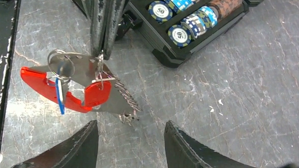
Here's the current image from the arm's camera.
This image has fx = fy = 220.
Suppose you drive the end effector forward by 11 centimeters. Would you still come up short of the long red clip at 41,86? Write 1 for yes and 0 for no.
0

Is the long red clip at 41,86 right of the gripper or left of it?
Left!

